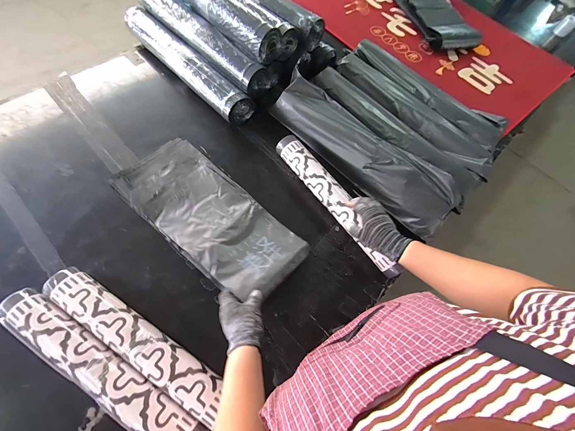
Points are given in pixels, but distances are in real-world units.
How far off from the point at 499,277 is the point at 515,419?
287 millimetres

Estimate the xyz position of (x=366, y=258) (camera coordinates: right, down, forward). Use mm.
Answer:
(209, 113, 660)

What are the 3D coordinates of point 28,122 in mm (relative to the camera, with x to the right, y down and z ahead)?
(-740, -266, 716)

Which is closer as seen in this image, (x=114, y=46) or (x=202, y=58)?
(x=202, y=58)

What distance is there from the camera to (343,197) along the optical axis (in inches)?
26.47

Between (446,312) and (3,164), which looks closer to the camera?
(446,312)

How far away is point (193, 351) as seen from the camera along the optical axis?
1.776 ft

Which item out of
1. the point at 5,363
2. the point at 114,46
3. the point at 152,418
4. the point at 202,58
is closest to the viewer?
the point at 152,418

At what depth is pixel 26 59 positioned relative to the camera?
167.4 centimetres

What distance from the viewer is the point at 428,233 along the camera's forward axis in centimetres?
66.4

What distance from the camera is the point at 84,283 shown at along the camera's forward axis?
0.537 meters

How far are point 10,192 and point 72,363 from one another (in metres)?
0.478

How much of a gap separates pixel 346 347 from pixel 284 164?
0.557 meters

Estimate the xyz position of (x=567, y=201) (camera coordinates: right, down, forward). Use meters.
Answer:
(1.707, -0.084, 1.525)

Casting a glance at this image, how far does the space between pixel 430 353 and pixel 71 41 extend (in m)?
2.661

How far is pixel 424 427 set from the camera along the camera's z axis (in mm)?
193

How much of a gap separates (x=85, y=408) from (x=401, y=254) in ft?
2.256

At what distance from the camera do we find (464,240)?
176.0cm

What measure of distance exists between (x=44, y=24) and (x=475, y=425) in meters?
2.785

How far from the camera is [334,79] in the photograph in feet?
2.660

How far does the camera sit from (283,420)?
276mm

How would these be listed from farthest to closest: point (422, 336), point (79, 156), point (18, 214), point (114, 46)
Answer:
point (114, 46)
point (79, 156)
point (18, 214)
point (422, 336)
